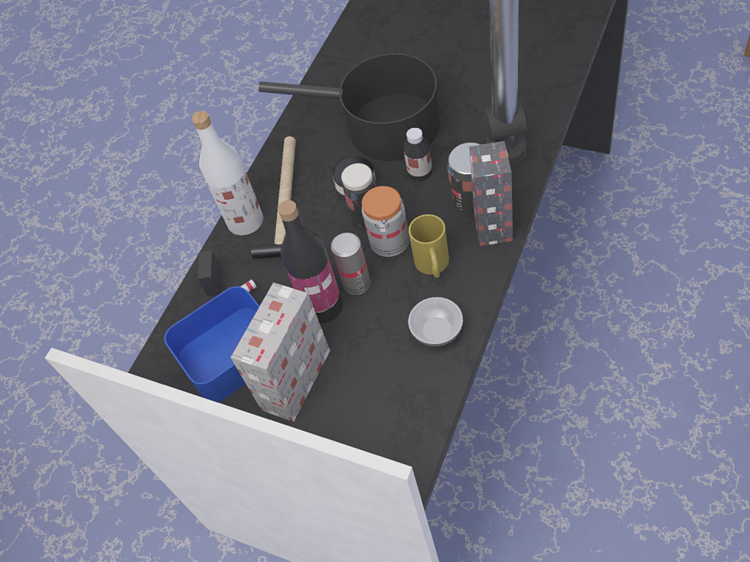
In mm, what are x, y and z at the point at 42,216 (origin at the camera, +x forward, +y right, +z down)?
(2795, -1063, -205)

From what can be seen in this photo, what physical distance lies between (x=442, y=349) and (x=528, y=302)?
2.830 ft

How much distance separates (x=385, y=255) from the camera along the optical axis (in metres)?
1.676

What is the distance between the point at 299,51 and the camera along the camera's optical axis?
3056mm

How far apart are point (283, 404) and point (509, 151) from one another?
27.11 inches

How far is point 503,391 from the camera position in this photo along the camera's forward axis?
2230 millimetres

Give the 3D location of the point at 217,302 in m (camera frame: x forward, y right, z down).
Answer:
(1.609, -0.291, 0.040)

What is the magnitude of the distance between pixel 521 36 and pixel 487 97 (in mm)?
202

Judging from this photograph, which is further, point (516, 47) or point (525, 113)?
point (525, 113)

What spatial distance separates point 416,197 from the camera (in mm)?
1756

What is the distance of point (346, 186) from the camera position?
1.640m

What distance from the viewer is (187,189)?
2772 millimetres

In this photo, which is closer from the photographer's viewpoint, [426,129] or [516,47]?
[516,47]

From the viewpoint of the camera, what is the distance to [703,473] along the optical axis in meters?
2.043

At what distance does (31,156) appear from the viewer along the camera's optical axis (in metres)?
2.955

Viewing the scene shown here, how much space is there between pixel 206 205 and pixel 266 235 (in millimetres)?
1023

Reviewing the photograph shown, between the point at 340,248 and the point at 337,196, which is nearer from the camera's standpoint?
the point at 340,248
